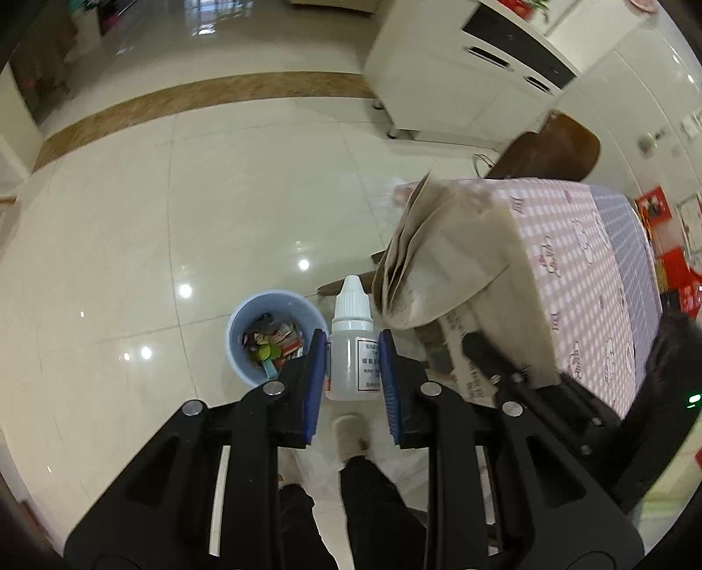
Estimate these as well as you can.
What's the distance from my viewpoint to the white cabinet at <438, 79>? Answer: 34 inches
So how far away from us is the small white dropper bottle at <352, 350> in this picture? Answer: 4 inches
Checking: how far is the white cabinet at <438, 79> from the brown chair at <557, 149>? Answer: 30 inches
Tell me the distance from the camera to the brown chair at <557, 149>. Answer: 14 inches
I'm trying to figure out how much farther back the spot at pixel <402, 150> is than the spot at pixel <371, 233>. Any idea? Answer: 8 inches
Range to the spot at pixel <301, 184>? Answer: 40 inches
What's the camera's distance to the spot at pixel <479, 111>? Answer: 43 inches
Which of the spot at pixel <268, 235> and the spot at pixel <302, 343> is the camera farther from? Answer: the spot at pixel <268, 235>
